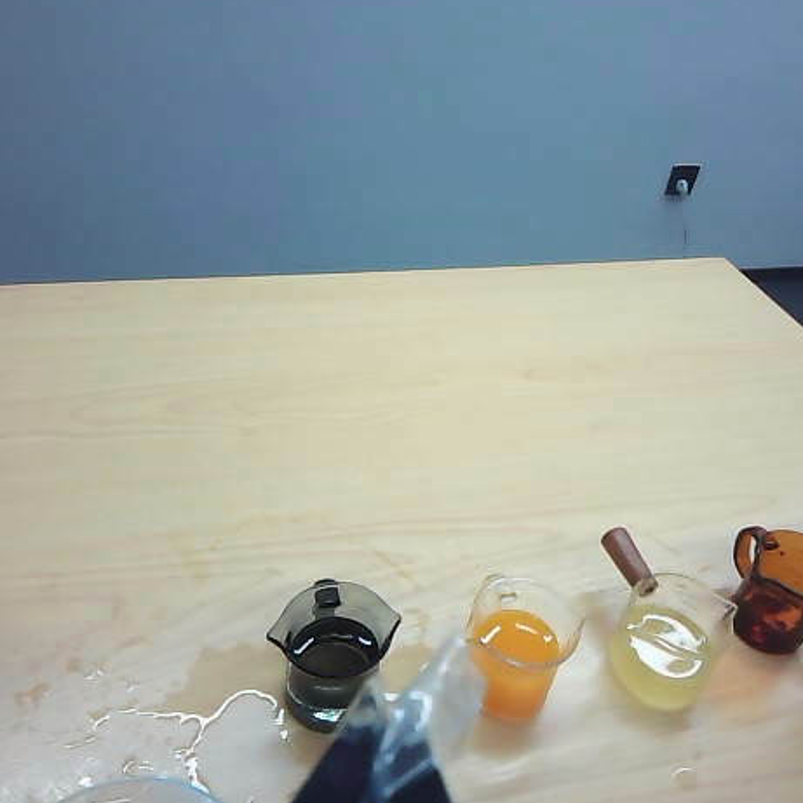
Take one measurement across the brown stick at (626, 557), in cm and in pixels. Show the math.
Actual size ≈ 4.7 cm
Edge pixels: (611, 530), (646, 593)
Apparent size = sqrt((646 - 611)^2 + (593 - 530)^2) = 72 px
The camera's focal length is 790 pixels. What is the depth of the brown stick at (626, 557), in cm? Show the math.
Depth = focal length * actual size / apparent size = 790 * 4.7 / 72 = 51.6 cm
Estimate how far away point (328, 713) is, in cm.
41.3
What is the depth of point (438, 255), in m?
2.081
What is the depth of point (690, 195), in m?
2.285
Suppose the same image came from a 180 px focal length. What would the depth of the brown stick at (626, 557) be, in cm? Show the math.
Depth = focal length * actual size / apparent size = 180 * 4.7 / 72 = 11.8 cm
